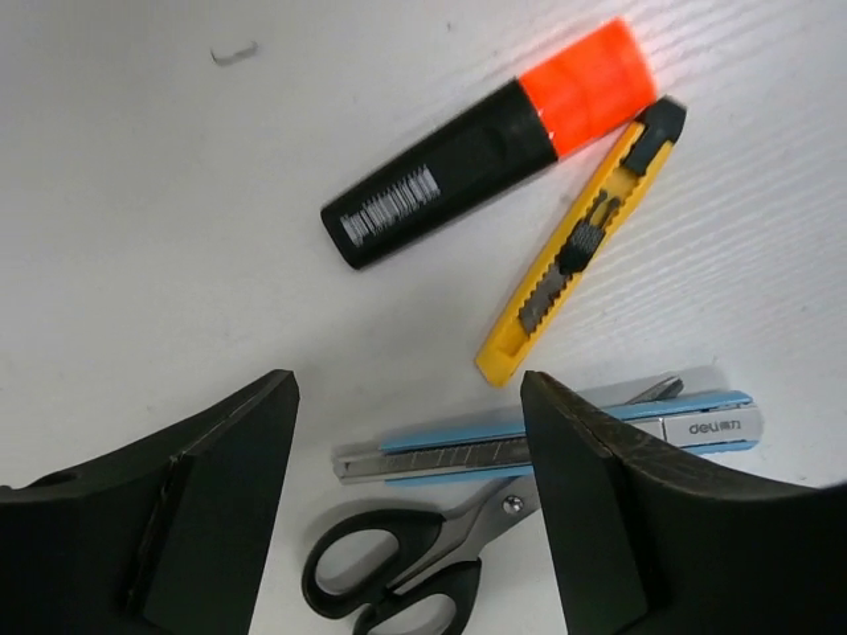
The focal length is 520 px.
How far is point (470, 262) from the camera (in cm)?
17.4
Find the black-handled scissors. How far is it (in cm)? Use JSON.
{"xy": [437, 561], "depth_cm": 19.2}
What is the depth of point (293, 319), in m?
0.185
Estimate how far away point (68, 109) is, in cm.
18.0
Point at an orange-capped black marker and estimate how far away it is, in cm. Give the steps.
Position in the image: (592, 86)
Opposite edges: (333, 241), (641, 57)
Span in pixels = sqrt((641 - 333)**2 + (241 - 57)**2) = 359 px
Physical span ~ 10.5 cm
Depth = focal length * physical span / span in pixels = 520 * 10.5 / 359 = 15.2 cm
